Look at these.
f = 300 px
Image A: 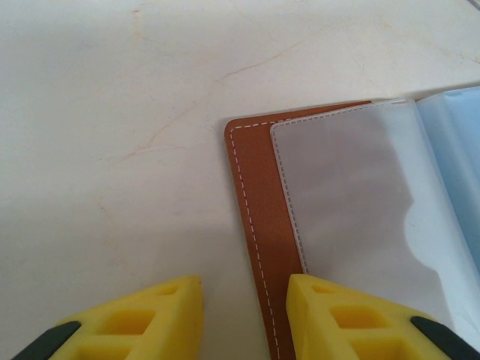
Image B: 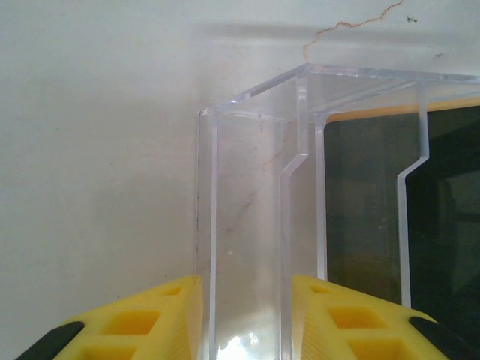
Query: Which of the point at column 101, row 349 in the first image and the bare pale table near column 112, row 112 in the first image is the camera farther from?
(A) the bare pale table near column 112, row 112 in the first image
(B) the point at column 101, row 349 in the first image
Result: (A)
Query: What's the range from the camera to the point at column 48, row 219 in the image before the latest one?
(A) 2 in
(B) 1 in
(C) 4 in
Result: (C)
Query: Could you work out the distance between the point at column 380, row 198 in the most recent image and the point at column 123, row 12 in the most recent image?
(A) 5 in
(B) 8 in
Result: (A)
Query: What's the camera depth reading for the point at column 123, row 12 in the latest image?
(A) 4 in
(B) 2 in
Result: (A)
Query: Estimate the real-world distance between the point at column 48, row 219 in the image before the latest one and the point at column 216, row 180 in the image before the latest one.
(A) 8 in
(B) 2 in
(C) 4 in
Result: (B)
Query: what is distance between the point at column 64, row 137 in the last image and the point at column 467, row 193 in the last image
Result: 5 in
